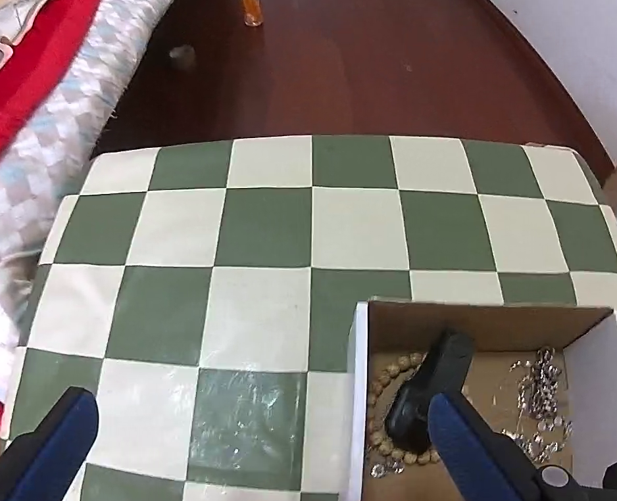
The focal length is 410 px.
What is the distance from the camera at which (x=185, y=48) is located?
1.247m

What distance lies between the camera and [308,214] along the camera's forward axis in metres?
0.339

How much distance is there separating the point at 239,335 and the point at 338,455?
110 mm

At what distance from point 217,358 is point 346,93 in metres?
1.060

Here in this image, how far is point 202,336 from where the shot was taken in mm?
280

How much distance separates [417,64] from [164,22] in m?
1.078

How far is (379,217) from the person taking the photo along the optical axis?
336 millimetres

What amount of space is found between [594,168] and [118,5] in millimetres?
1321

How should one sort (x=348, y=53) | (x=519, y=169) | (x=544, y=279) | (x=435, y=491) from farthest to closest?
(x=348, y=53) > (x=519, y=169) > (x=544, y=279) > (x=435, y=491)

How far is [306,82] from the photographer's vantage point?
46.74 inches

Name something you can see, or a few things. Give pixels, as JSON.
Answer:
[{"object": "box", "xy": [354, 405]}]

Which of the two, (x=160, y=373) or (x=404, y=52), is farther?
(x=404, y=52)

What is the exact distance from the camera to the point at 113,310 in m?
0.291

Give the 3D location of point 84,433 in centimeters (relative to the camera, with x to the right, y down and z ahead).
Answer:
(-5.9, 4.9, 8.7)

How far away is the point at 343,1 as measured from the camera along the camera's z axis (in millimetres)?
1545

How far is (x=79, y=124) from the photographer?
44.7cm

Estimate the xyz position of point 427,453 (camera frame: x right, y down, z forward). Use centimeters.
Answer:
(8.0, 12.9, 23.0)

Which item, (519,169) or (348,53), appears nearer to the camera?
(519,169)
